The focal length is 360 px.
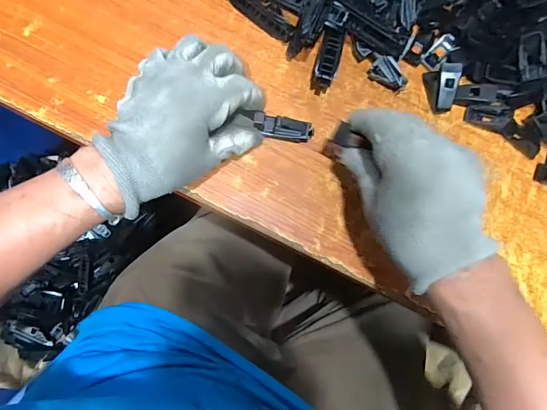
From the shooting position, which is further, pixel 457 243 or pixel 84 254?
pixel 84 254

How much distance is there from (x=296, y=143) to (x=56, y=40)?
0.240 meters

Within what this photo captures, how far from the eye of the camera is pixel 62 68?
315mm

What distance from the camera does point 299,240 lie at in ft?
1.064

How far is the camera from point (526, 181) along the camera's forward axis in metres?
0.367

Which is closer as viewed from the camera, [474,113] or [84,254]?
[474,113]

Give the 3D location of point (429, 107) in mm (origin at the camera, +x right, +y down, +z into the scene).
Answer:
(147, -93, 366)

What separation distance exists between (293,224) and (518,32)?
0.869ft

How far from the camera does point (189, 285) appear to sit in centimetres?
38.5

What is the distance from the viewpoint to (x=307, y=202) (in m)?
0.332

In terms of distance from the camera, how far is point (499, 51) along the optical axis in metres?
0.356

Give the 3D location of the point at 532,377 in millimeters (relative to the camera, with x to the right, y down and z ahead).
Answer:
(158, 107, 234)

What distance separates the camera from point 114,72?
1.059 feet

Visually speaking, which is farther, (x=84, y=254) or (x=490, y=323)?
(x=84, y=254)

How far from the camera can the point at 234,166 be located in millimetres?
325

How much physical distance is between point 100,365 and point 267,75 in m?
0.322

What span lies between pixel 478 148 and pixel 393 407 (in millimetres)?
310

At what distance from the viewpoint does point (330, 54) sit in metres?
0.337

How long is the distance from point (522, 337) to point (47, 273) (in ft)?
2.318

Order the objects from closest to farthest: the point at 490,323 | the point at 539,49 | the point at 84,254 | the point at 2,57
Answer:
the point at 490,323, the point at 2,57, the point at 539,49, the point at 84,254

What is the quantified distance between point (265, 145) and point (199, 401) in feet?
0.749

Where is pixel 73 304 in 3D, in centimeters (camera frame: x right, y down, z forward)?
(-37.7, 18.7, 63.8)

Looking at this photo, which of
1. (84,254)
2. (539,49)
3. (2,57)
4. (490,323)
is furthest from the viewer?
(84,254)
